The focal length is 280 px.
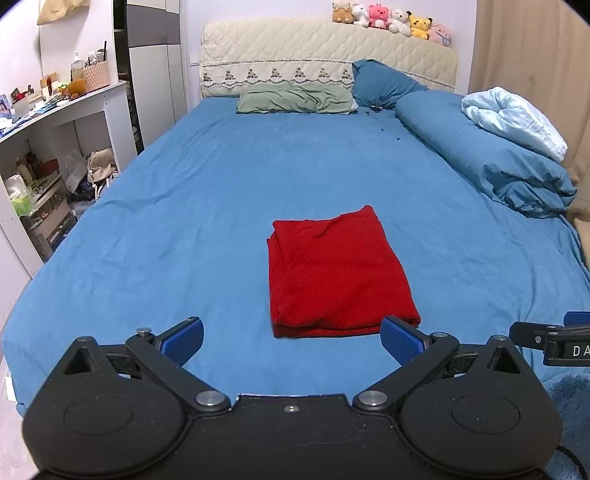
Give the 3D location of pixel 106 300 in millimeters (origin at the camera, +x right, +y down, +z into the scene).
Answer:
(-321, 76, 391)

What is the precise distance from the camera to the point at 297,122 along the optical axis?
114.2cm

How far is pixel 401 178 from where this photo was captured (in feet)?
2.40

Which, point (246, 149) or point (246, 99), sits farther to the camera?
point (246, 99)

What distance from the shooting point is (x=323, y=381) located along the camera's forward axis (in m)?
0.32

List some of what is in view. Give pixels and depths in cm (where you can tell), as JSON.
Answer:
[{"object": "blue pillow", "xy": [380, 86], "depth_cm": 134.2}, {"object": "red garment", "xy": [337, 273]}, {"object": "green pillow", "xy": [295, 101], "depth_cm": 125.7}, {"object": "rolled blue duvet", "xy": [487, 158], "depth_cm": 63.8}, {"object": "pale blue blanket", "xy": [516, 122]}, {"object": "blue bed sheet", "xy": [207, 206], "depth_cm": 60.0}]

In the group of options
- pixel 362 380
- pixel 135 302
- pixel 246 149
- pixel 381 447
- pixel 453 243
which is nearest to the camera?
pixel 381 447

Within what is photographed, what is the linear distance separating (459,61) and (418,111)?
960mm

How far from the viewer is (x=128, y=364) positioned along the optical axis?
0.269ft

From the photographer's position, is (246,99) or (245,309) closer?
(245,309)

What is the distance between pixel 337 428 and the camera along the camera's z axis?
0.167 ft

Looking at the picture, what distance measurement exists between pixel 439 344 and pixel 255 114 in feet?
4.59

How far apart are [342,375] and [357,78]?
5.499ft

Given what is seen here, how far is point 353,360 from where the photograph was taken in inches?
13.38

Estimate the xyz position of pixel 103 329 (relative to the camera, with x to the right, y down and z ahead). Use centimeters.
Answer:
(-30.0, 11.6, 35.0)

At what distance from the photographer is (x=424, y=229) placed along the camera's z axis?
0.55 meters

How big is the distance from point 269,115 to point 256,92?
20.7 cm

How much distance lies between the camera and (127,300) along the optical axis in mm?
396
